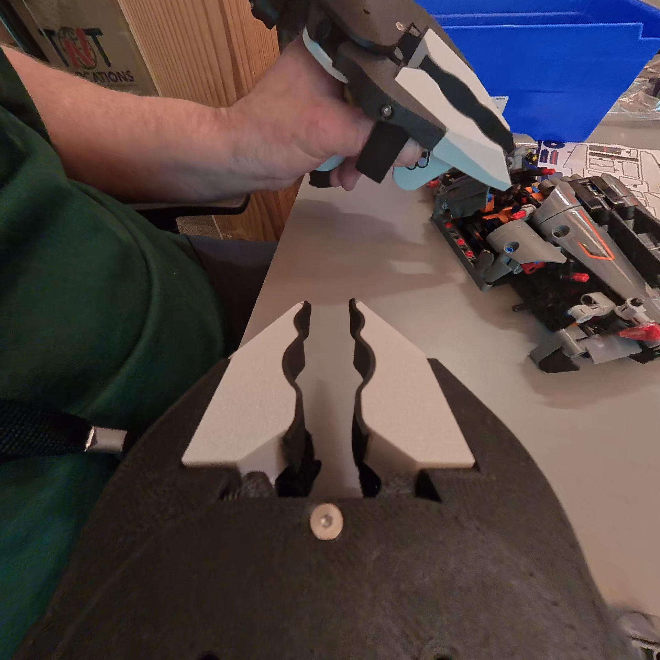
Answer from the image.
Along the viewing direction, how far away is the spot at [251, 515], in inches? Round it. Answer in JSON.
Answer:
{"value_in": 2}
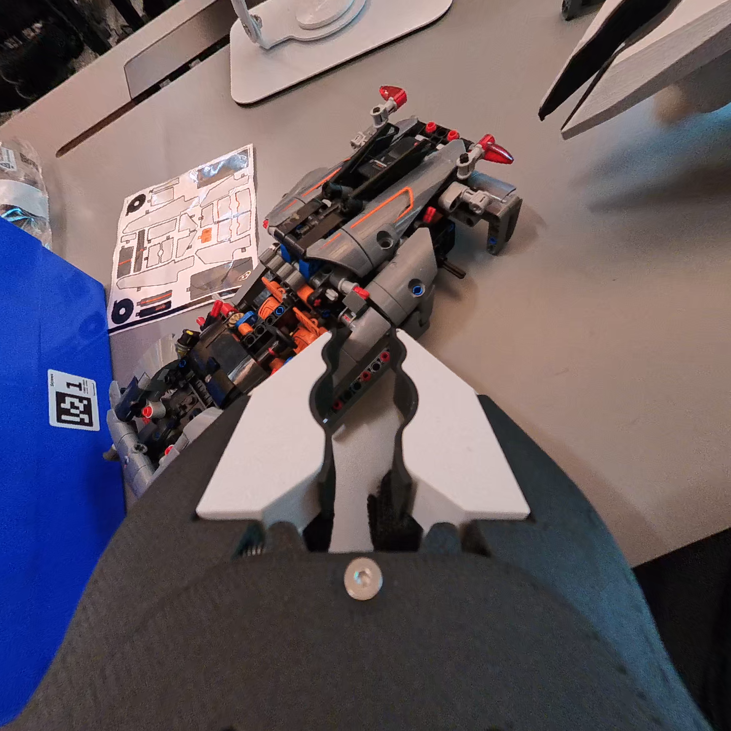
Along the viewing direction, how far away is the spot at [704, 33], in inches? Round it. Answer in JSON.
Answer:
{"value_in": 4}
